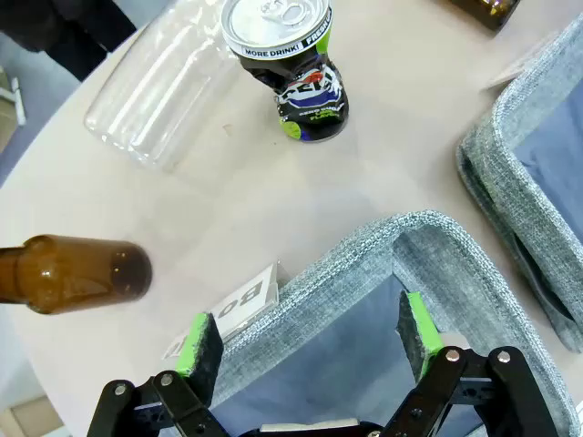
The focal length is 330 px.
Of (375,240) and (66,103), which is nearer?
(375,240)

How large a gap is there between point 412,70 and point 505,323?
0.21 m

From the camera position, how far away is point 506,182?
159 mm

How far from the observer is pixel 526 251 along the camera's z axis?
0.618 ft

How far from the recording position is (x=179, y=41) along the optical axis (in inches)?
11.15

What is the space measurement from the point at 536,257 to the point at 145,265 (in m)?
0.29

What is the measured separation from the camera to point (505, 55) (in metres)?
0.23

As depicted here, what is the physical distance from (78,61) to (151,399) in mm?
1362

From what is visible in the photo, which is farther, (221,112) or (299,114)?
(221,112)

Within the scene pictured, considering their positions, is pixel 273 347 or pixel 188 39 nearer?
pixel 273 347

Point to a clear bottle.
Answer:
(154, 86)

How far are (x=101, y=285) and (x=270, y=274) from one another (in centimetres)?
12.2

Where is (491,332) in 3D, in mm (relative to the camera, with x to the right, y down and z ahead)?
(126, 69, 174)

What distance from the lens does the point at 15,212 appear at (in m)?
0.31

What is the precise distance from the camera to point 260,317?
0.18 m

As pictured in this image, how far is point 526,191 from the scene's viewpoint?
0.14m

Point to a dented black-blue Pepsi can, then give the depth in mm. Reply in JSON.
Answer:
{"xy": [296, 74], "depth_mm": 161}

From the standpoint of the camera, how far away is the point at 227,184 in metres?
0.26

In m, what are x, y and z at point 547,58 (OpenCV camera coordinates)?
(0.167, -0.108, 0.148)
